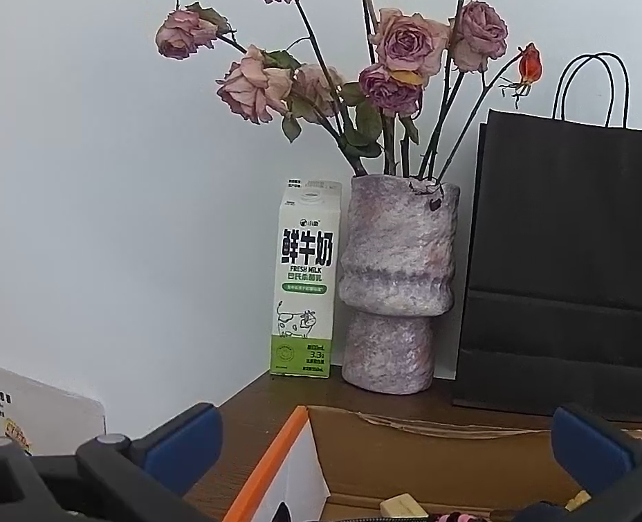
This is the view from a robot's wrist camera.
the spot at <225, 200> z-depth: 729 millimetres
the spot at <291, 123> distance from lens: 520 millimetres
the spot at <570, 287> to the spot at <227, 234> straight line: 463 millimetres
